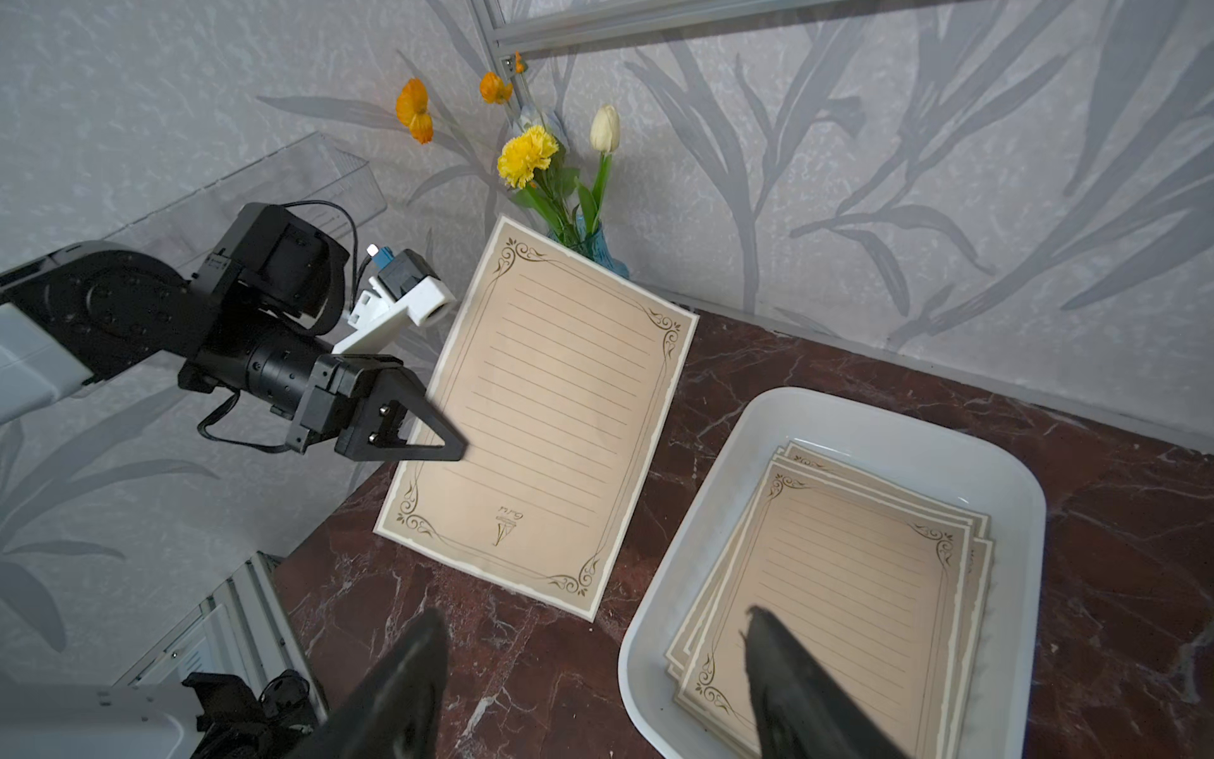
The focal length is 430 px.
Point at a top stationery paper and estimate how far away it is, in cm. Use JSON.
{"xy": [563, 357], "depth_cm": 33.8}
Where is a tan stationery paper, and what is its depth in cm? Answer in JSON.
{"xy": [845, 560], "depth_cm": 42.0}
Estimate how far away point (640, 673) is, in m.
0.377
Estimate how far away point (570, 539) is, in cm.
33.6
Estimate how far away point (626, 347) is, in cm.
34.8
